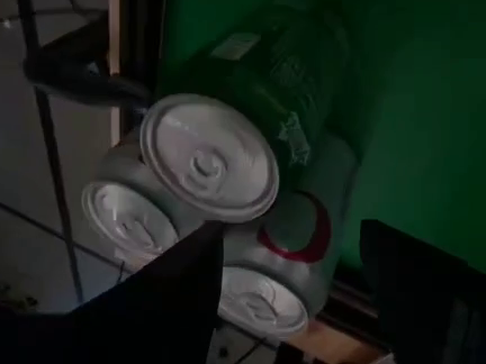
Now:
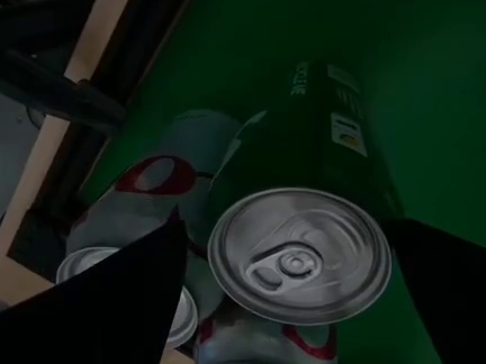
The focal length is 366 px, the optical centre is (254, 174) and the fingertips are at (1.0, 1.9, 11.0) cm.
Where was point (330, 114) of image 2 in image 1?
[233, 33]
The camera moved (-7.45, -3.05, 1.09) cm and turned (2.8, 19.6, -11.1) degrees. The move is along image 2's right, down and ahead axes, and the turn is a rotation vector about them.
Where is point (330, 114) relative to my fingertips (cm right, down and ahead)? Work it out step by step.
In image 1: (233, 33)
Lens distortion: small
Corrected for the turn = (233, 33) rotated by (-2.8, -19.6, 11.1) degrees = (131, 30)
Parallax in x = 131 − 330 = -199 px
Pixels from centre = 131 − 254 = -123 px
Depth = (focal length × move right − pixels from centre × move ahead) ÷ parallax = (366 × (-7.45) − (-123) × 1.09) ÷ (-199) = (-2726.7 − (-134.07)) ÷ (-199) = -2592.63 ÷ (-199) = 13.0 cm
Right of the camera = (x − centre x) × depth ÷ focal length = (330 − 254) × 13.0 ÷ 366 = 2.7 cm
Down from the camera = (y − centre y) × depth ÷ focal length = (114 − 174) × 13.0 ÷ 366 = -2.1 cm
Offset = (right, down, depth) − fingertips = (2.7, -2.1, 13.0) − (1.0, 1.9, 11.0) = (1.7, -4.0, 2.0) cm
Between the fingers? no
